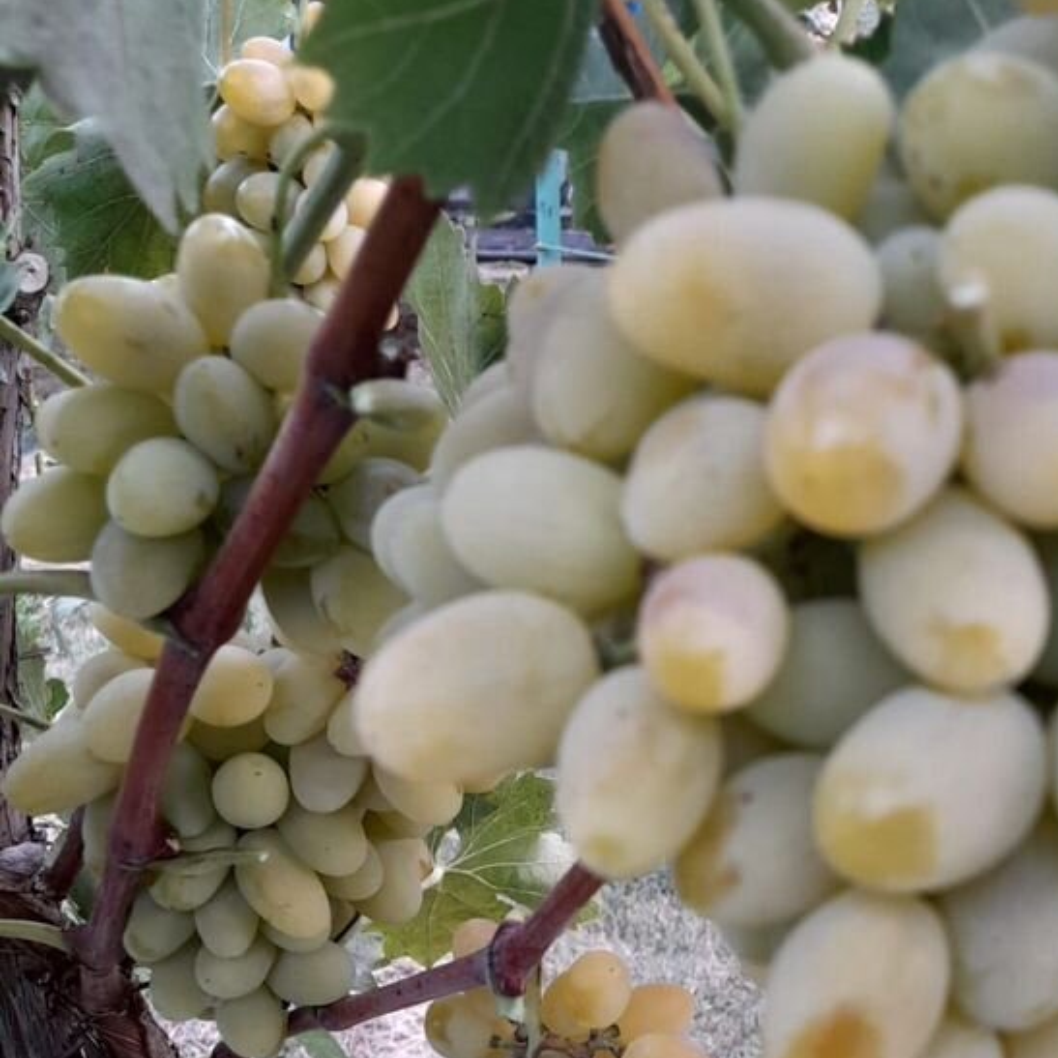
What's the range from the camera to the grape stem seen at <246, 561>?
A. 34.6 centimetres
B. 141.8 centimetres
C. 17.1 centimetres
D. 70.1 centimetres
D.
